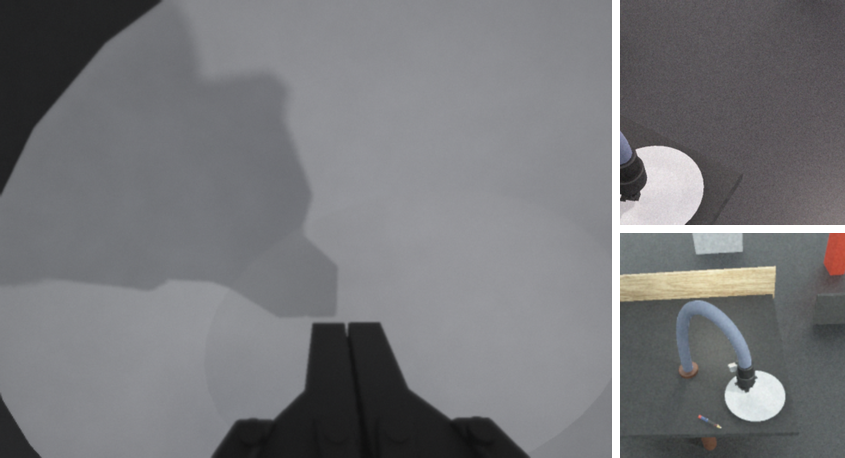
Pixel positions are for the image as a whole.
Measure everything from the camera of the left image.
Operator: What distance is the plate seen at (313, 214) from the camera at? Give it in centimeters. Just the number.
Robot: 8.6
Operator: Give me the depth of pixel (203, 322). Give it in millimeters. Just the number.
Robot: 102
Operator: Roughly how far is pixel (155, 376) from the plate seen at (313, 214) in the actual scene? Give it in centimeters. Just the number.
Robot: 7.6
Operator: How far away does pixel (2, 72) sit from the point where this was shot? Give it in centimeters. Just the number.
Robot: 7.5
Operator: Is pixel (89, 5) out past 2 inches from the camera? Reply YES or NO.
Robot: YES
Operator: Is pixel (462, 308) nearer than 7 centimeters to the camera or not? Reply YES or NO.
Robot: NO
